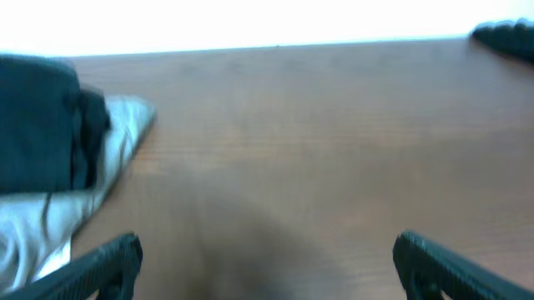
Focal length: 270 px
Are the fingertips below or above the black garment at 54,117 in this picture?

In the picture, the fingertips are below the black garment at 54,117.

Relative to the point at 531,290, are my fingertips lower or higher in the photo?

The fingertips are higher in the photo.

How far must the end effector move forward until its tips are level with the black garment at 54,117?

Approx. 15.3 cm.

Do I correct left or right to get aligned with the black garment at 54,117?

Easy: left.

